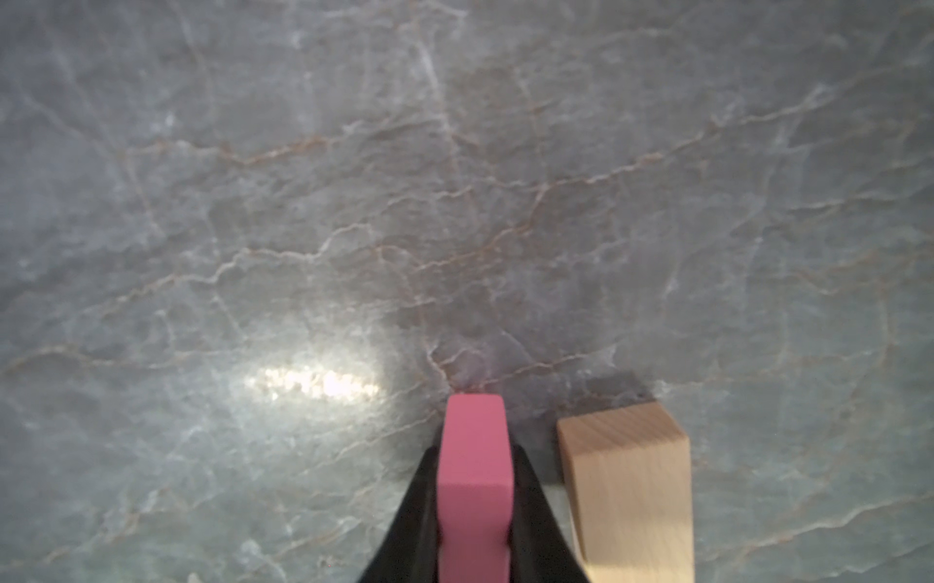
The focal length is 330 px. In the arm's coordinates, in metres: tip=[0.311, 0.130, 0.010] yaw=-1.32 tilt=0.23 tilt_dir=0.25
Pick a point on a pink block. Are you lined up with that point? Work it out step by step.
Pink block: at (475, 458)
Where the gripper would land: (470, 471)
Offset right in the image ≈ 0.002 m
Offset up in the image ≈ 0.019 m
Image right, in the arm's axes = (cos(yaw), sin(yaw)) = (cos(-1.32), sin(-1.32)) = (0.248, -0.969)
Image up, in the arm's axes = (-sin(yaw), cos(yaw)) = (0.969, 0.248)
Move = offset right · image right + offset up · image up = 0.002 · (0.248, -0.969) + 0.019 · (0.969, 0.248) = (0.019, 0.003) m
New position = tip + move = (0.311, 0.130) + (0.019, 0.003) = (0.330, 0.133) m
Length of the move = √(0.019² + 0.003²) = 0.019 m
Lined up (within 0.02 m)? 0.019 < 0.02, so yes
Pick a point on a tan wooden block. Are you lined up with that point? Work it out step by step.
Tan wooden block: at (624, 448)
Where the gripper would land: (470, 471)
Offset right in the image ≈ 0.038 m
Offset up in the image ≈ 0.016 m
Image right, in the arm's axes = (cos(yaw), sin(yaw)) = (cos(-1.32), sin(-1.32)) = (0.248, -0.969)
Image up, in the arm's axes = (-sin(yaw), cos(yaw)) = (0.969, 0.248)
Move = offset right · image right + offset up · image up = 0.038 · (0.248, -0.969) + 0.016 · (0.969, 0.248) = (0.025, -0.033) m
New position = tip + move = (0.311, 0.130) + (0.025, -0.033) = (0.336, 0.097) m
Length of the move = √(0.025² + (-0.033)²) = 0.041 m
Lined up (within 0.02 m)? 0.041 ≥ 0.02, so no
